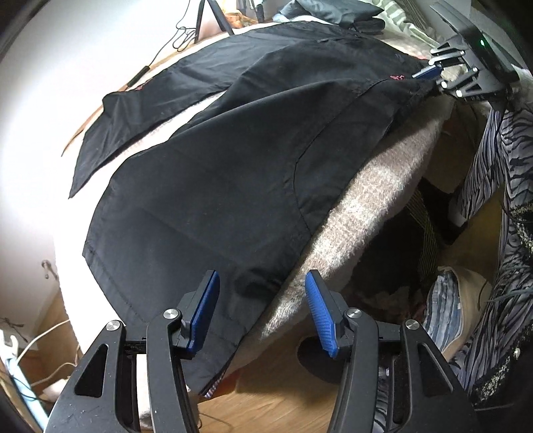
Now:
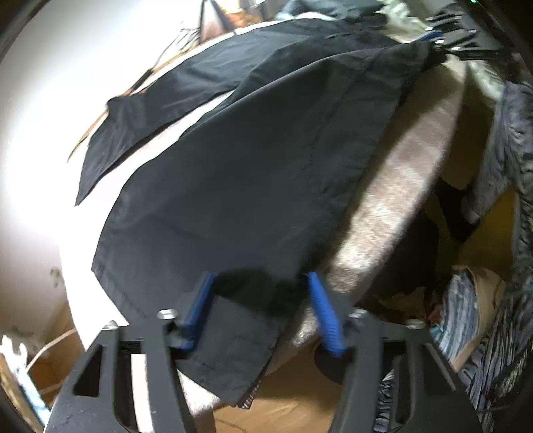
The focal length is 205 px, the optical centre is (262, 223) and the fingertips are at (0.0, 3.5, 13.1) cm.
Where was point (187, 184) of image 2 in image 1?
[175, 180]
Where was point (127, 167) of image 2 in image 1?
[120, 160]
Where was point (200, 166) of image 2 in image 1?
[188, 164]
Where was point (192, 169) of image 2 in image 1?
[181, 167]
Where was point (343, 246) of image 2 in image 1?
[316, 239]
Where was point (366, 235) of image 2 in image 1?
[339, 230]
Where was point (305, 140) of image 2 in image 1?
[288, 156]
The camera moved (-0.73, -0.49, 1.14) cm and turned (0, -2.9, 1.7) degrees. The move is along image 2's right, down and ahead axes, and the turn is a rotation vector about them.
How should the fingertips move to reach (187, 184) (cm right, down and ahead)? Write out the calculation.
Match in image 1: (175, 180)
Lens distortion: small
Without the rotation = (175, 180) rotated by (0, 2.9, -1.7) degrees = (186, 183)
Parallax in x = 186 - 187 = -1 px, too small to triangulate
Estimated depth ≈ 14.7 cm
Right of the camera ≈ -5.8 cm
Down from the camera ≈ -3.0 cm
Offset = (right, down, depth) - fingertips = (-5.8, -3.0, 14.7) - (0.0, 3.5, 13.1) = (-5.8, -6.5, 1.6) cm
Would the fingertips close on that exact spot? no
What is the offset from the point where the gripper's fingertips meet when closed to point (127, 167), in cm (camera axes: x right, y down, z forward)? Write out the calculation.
Match in image 1: (120, 160)
Lens distortion: too large to triangulate
Estimated depth ≈ 19.4 cm
Right of the camera ≈ -15.8 cm
Down from the camera ≈ -6.5 cm
Offset = (right, down, depth) - fingertips = (-15.8, -6.5, 19.4) - (0.0, 3.5, 13.1) = (-15.8, -10.0, 6.3) cm
Would the fingertips close on that exact spot? no
